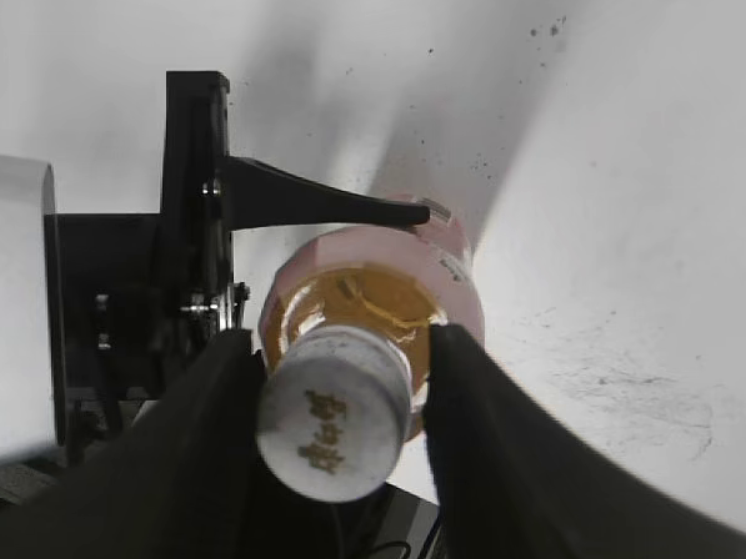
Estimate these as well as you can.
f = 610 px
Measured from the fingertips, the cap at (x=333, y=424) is 0.4 in away.
